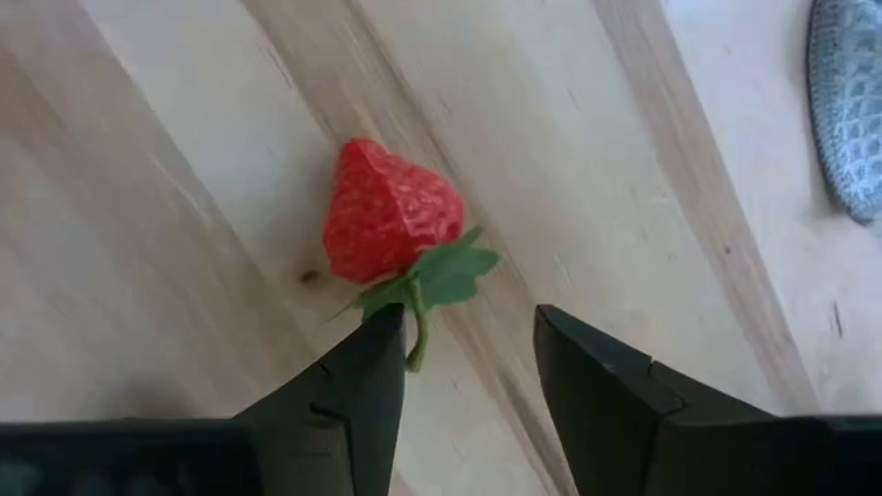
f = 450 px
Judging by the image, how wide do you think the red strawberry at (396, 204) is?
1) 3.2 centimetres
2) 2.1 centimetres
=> 1
